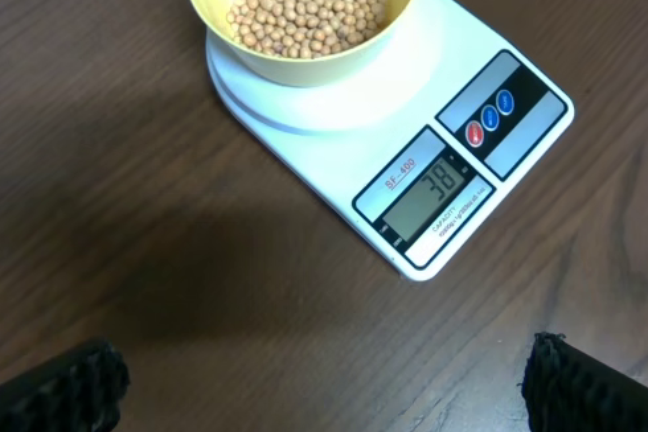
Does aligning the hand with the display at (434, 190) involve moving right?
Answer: yes
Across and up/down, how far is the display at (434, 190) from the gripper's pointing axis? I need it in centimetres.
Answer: right by 6.1 cm; down by 2.5 cm
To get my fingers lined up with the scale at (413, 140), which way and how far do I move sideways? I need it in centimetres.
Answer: right by 5.0 cm
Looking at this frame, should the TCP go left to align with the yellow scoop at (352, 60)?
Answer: no
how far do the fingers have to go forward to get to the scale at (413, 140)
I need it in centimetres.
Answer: 17.5 cm
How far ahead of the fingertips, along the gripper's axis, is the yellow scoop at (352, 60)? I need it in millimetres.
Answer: 146 mm
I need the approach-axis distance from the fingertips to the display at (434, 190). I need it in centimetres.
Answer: 15.7 cm
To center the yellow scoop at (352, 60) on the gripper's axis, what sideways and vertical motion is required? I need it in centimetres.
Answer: right by 1.2 cm; up by 4.8 cm
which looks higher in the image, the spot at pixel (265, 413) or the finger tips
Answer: the finger tips
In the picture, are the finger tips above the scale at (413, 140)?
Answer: no
